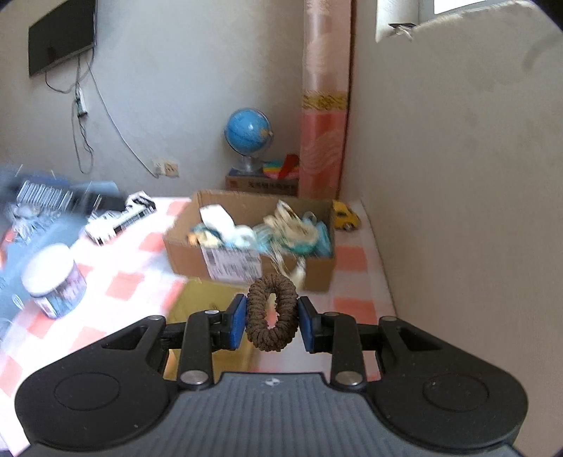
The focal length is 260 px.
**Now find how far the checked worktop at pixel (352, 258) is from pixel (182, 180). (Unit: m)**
1.254 m

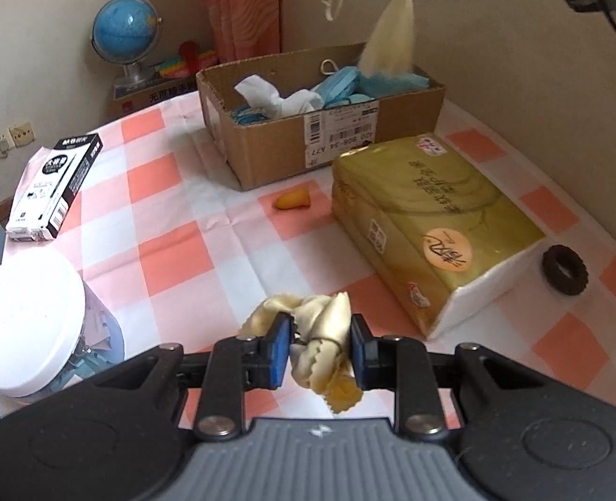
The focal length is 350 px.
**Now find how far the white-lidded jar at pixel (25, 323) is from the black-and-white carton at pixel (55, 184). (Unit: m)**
0.213 m

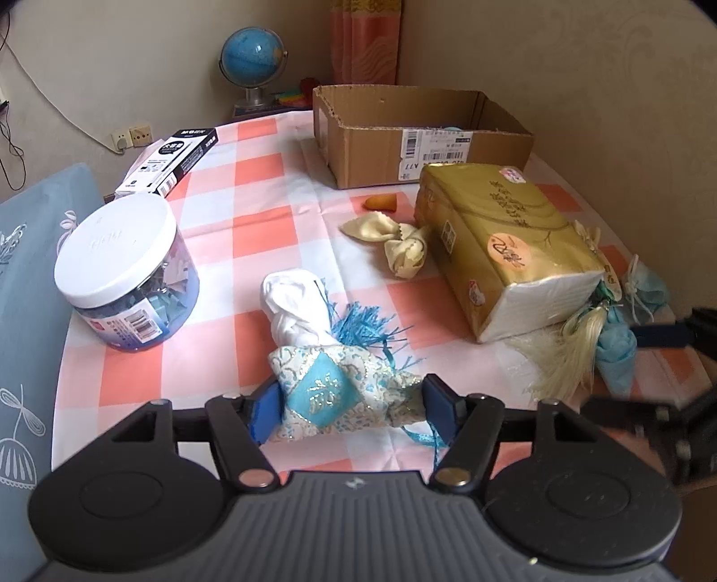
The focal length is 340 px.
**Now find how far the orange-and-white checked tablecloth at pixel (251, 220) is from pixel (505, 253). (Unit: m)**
0.216 m

